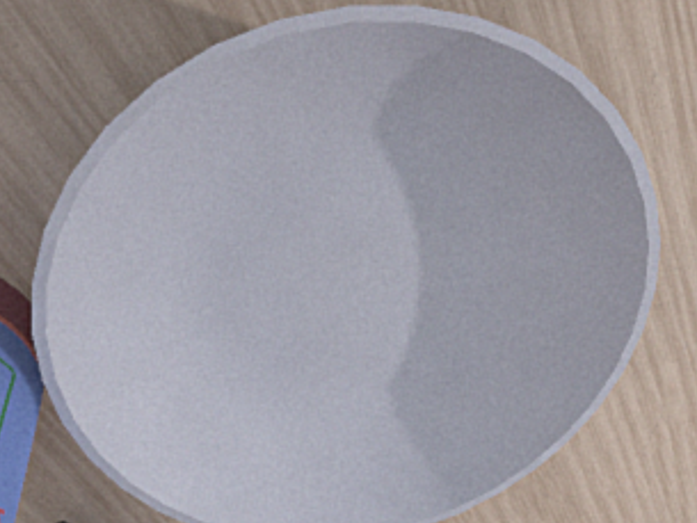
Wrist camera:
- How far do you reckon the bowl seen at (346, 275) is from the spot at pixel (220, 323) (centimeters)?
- Best guess: 4 centimeters.
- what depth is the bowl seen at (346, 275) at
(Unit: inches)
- 8 inches or so.
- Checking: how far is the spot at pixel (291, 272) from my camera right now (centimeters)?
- Somewhere near 21 centimeters.
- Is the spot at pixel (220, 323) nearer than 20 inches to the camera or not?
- Yes
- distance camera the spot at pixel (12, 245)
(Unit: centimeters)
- I'd estimate 19 centimeters.
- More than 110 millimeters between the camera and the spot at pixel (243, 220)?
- Yes
